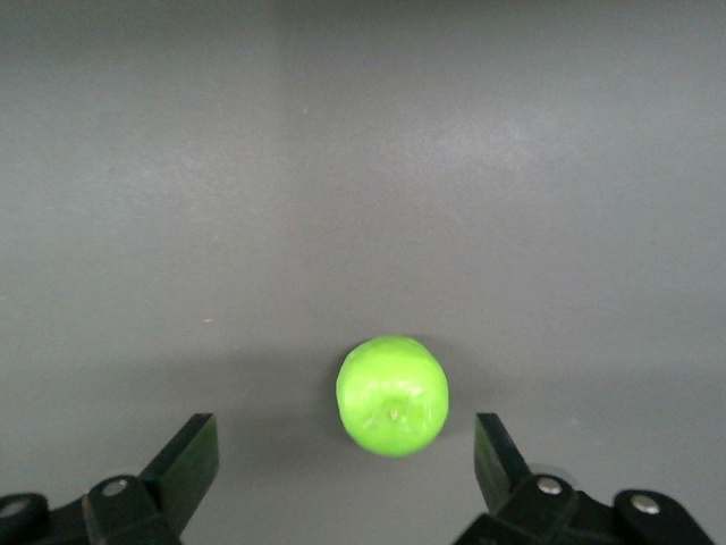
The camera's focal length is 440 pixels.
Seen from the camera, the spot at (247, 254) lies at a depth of 13.1 in.
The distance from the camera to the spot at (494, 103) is 12.5 in.
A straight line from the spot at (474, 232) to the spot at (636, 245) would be 4.7 in long.
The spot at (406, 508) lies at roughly 13.5 in from the camera.
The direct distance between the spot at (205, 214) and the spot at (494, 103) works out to 9.0 in.
